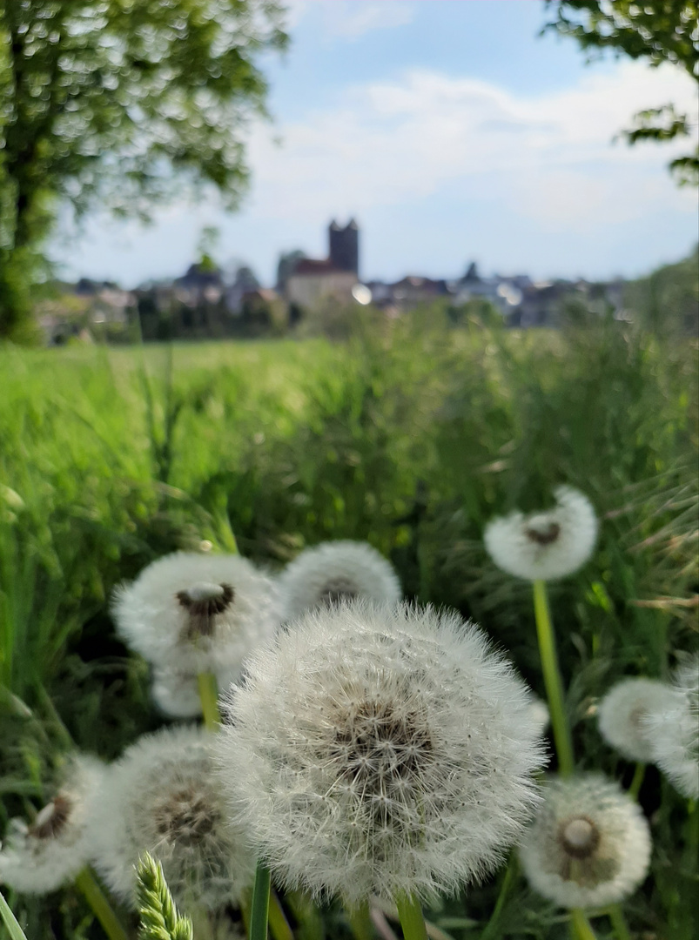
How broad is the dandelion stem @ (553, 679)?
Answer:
0.6 centimetres
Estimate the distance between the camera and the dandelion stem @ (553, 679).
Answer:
48.1 centimetres
